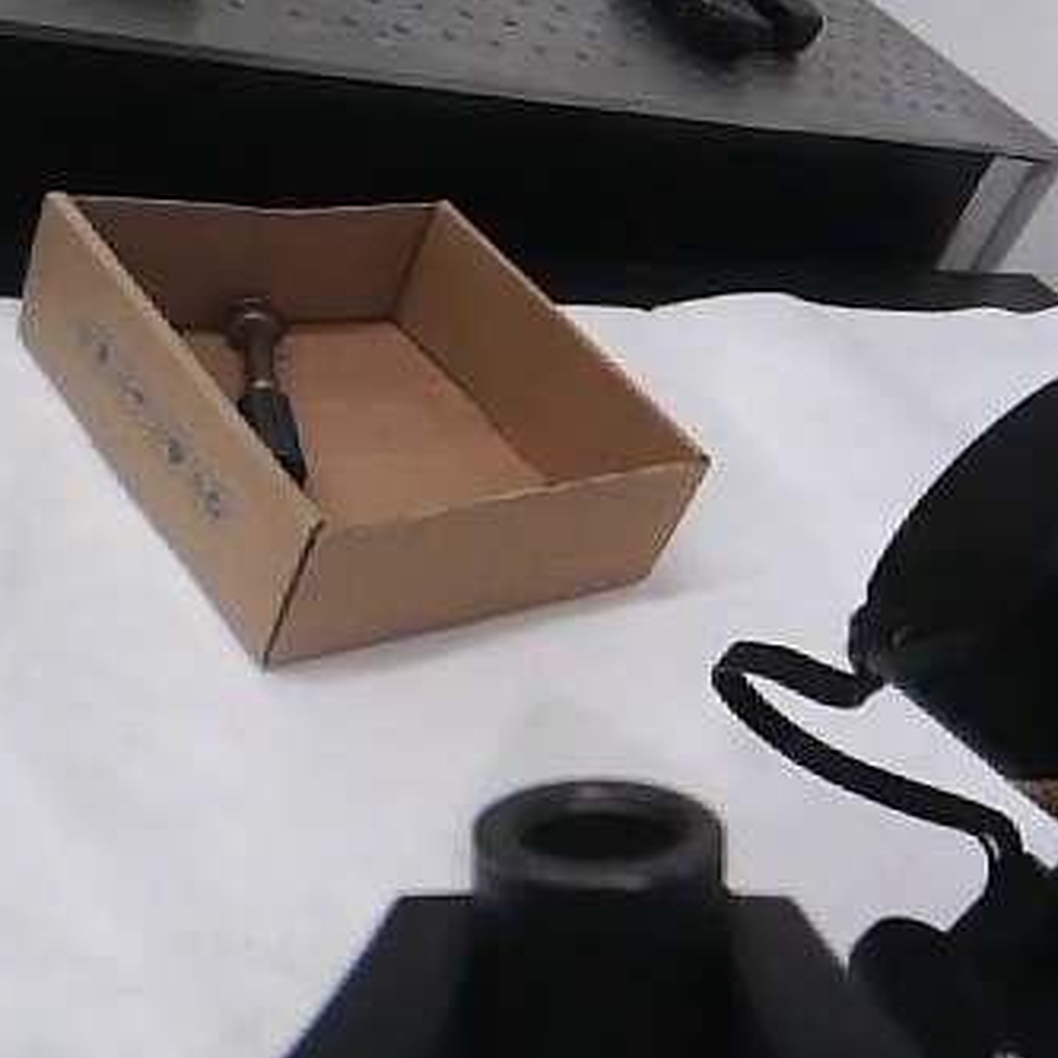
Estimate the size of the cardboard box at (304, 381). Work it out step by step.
True size ≈ 16.8 cm
Opposite edges: (123, 200), (528, 604)
Size in pixels = √((528 - 123)² + (604 - 200)²) = 572 px
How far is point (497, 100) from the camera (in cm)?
63.1
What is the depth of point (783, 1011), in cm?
9.5
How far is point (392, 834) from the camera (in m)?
0.381
